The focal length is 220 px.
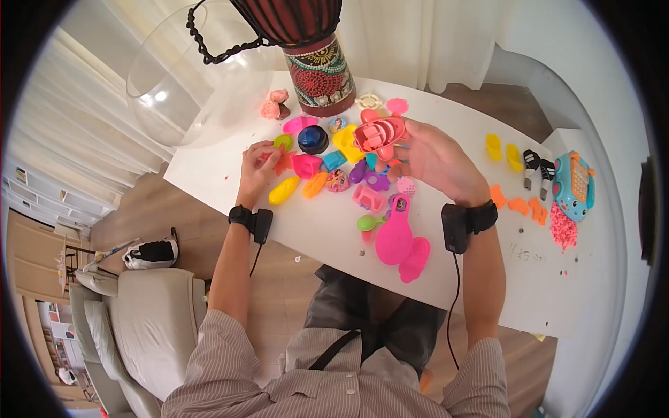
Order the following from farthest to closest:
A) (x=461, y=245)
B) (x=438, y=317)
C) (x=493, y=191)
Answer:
(x=438, y=317) → (x=493, y=191) → (x=461, y=245)

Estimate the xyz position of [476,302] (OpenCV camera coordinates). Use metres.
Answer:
(0.228, 0.143, 0.253)

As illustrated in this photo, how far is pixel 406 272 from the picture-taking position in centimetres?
36.4

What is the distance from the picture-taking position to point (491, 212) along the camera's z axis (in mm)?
230

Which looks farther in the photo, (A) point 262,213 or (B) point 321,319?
(B) point 321,319

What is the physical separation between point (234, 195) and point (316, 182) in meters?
0.214

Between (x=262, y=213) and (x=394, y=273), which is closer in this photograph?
(x=394, y=273)

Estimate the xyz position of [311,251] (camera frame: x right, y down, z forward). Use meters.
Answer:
(-0.034, 0.078, 0.403)

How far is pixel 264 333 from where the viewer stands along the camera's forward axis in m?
0.958

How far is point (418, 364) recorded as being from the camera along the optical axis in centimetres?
37.3

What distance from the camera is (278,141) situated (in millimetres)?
483

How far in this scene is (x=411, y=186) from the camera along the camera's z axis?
400 mm

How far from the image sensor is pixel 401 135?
8.52 inches

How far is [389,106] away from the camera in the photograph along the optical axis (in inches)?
17.93

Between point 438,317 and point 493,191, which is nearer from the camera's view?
point 493,191

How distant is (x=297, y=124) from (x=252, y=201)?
0.212 metres

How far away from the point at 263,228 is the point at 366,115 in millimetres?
303

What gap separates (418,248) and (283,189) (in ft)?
0.944

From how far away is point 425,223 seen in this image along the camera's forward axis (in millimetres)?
383

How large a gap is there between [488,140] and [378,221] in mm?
341

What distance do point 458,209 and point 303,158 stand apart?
0.337 m

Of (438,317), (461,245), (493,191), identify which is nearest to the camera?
(461,245)

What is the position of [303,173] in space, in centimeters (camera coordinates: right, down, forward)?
(-5.6, -7.9, 45.2)
